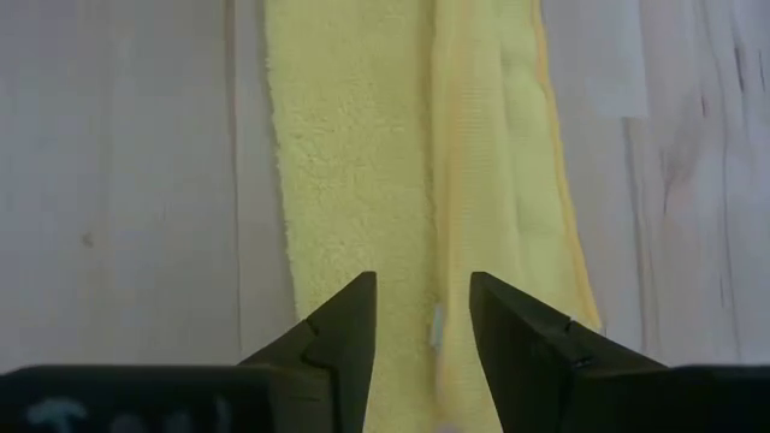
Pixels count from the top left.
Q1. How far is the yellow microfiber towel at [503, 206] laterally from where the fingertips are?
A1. To line the gripper up with the yellow microfiber towel at [503, 206], it needs to move 43mm to the right.

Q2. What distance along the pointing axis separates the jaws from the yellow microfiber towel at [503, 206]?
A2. Moving straight along its axis, the tool tip reaches the level of the yellow microfiber towel at [503, 206] after 77mm.

